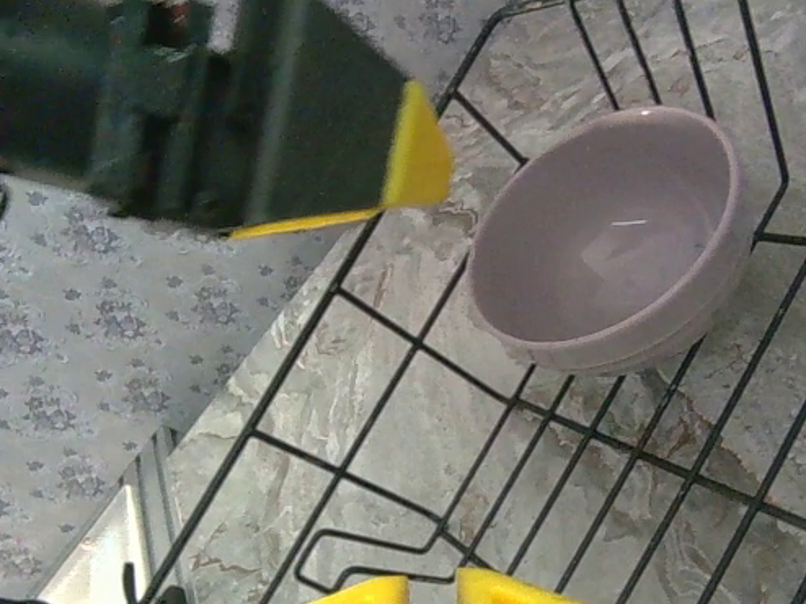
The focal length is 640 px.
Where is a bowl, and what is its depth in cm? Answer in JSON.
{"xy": [611, 239], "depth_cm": 29.7}
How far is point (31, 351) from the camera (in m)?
0.574
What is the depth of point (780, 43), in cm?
34.6
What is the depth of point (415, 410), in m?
0.408
